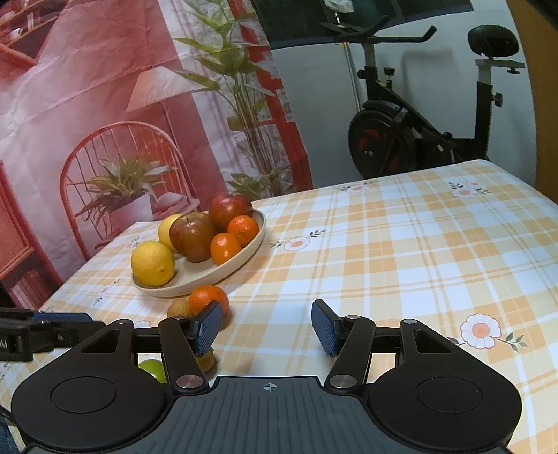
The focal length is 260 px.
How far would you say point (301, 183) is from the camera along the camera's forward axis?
106.3 cm

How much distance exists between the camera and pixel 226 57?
75.5cm

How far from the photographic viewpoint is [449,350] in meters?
0.061

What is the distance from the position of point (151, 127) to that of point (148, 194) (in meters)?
0.214

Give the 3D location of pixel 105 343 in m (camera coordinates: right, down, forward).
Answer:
(-0.055, 0.033, 0.071)

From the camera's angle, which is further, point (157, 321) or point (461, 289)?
point (157, 321)

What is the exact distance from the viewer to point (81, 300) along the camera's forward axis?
0.364 m

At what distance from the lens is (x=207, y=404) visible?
48 millimetres

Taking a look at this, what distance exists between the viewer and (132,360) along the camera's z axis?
0.206 ft

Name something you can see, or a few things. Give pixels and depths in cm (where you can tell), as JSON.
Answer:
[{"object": "orange-checked tablecloth", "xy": [401, 265], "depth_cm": 20.8}, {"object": "loose tangerine", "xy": [209, 298]}, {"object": "kiwi", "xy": [180, 309]}, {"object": "printed backdrop", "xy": [104, 122], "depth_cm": 59.9}, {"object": "green fruit", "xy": [153, 368]}]

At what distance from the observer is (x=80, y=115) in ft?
1.793

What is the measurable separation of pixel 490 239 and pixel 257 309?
9.28 inches

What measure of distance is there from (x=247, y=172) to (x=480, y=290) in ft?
2.837

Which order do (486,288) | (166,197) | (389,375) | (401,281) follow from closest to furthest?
(389,375), (486,288), (401,281), (166,197)

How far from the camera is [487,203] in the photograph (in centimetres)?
22.9

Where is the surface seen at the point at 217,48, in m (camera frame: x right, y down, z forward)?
(-0.179, -0.696, 0.725)

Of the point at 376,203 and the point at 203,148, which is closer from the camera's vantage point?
the point at 376,203

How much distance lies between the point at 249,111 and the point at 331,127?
72.0 centimetres
